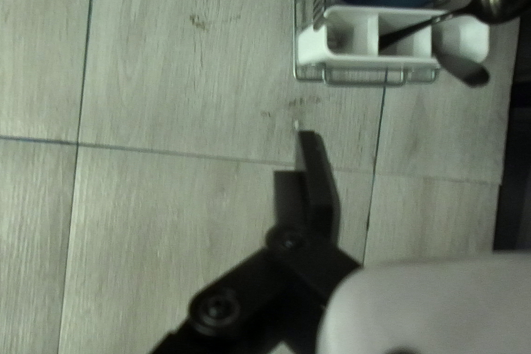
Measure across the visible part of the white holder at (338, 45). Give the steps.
Physical span ≈ 17.9 cm
Edges: (297, 40), (488, 48)
Span in pixels = sqrt((488 - 297)^2 + (48 - 40)^2) = 191 px
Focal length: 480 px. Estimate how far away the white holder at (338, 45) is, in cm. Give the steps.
Depth = focal length * physical span / span in pixels = 480 * 17.9 / 191 = 45.0 cm
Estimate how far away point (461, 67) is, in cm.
45.4
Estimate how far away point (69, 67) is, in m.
0.45
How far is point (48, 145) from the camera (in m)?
0.45
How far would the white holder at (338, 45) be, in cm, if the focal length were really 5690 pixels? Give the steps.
Depth = focal length * physical span / span in pixels = 5690 * 17.9 / 191 = 533.3 cm
